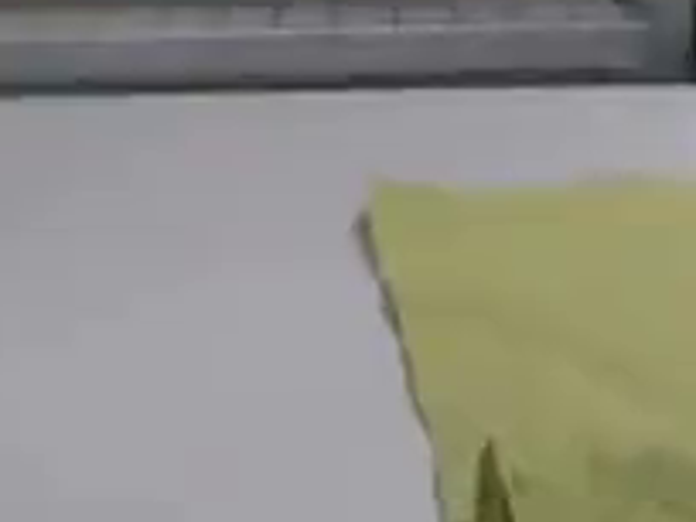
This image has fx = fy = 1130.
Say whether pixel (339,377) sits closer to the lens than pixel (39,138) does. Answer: Yes
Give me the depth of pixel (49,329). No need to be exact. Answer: 38 centimetres
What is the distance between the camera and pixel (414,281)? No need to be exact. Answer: 39 centimetres
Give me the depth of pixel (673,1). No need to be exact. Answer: 102 centimetres
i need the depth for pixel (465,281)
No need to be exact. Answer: 39 centimetres
